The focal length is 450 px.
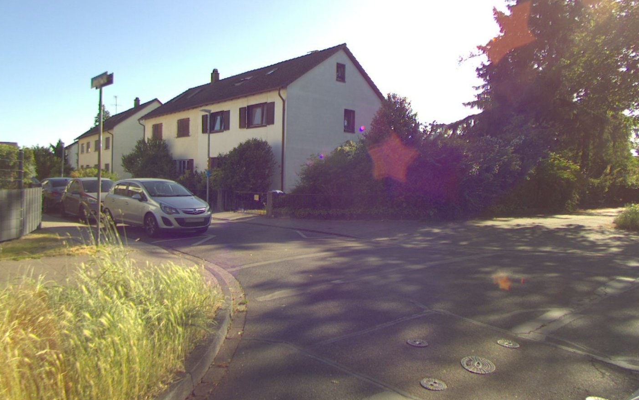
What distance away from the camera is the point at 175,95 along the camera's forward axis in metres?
37.7

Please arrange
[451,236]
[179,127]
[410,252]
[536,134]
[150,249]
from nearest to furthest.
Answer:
[150,249] < [410,252] < [451,236] < [536,134] < [179,127]

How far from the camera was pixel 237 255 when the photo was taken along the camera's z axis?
8796 mm

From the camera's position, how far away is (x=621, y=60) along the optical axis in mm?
21183

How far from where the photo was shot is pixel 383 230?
1401 centimetres

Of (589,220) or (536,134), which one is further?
(536,134)

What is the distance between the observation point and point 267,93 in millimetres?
24446

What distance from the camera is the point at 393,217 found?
16.7 m

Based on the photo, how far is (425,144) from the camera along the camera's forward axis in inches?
682

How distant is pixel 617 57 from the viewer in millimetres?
20575

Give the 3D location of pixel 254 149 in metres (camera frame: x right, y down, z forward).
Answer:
(-3.25, -2.44, 22.27)

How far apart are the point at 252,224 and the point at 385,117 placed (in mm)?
6598

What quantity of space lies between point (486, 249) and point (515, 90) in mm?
20288

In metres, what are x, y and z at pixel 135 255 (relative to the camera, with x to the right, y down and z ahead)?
(-3.38, 0.98, 8.03)

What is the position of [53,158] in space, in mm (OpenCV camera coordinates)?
(-37400, -5643, 60009)

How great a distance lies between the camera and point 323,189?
17601 millimetres

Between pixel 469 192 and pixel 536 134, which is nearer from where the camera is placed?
pixel 469 192

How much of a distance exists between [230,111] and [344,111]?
6935 millimetres

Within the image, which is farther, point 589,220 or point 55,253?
point 589,220

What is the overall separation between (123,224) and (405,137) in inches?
411

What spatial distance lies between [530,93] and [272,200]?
16816 millimetres

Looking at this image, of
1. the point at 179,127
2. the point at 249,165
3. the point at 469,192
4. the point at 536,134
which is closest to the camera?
the point at 469,192

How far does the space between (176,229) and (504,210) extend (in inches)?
600
